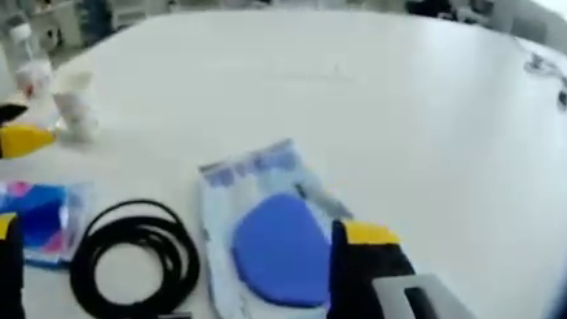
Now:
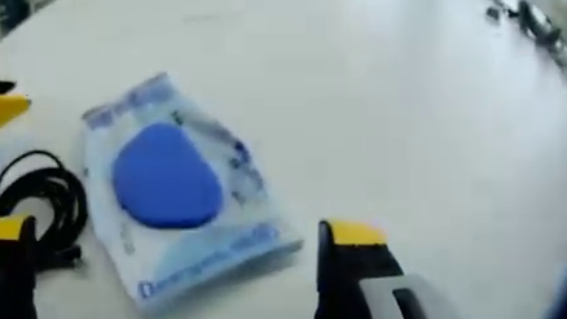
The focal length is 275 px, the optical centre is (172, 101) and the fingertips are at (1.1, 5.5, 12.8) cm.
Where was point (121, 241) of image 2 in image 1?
[242, 317]
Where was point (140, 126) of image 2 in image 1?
[264, 193]
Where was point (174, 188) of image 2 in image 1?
[298, 267]
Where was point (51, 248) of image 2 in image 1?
[155, 310]
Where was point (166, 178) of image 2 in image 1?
[291, 255]
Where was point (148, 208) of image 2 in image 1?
[269, 283]
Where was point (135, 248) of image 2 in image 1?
out of view
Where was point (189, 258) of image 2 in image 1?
out of view
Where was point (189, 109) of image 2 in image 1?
[313, 184]
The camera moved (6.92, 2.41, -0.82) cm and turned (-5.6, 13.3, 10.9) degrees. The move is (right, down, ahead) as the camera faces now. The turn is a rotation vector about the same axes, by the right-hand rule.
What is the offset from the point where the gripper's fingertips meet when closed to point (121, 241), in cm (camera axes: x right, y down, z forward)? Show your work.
Match in image 1: (242, 317)
Lens distortion: too large to triangulate
Estimated depth ≈ 16.3 cm
Right of the camera ≈ -3.4 cm
Down from the camera ≈ 9.3 cm
From the fingertips = (right, down, depth) - fingertips = (-3.4, 9.3, 16.3) - (1.1, 5.5, 12.8) = (-4.5, 3.8, 3.5) cm
Between the fingers? no
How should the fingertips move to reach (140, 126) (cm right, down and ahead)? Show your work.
Match in image 1: (264, 193)
Lens distortion: too large to triangulate
Estimated depth ≈ 26.2 cm
Right of the camera = (x - centre x) · depth / focal length = (140 - 172) · 26.2 / 275 = -3.0 cm
Down from the camera = (y - centre y) · depth / focal length = (126 - 101) · 26.2 / 275 = 2.4 cm
From the fingertips = (right, down, depth) - fingertips = (-3.0, 2.4, 26.2) - (1.1, 5.5, 12.8) = (-4.1, -3.1, 13.4) cm
Between the fingers? no
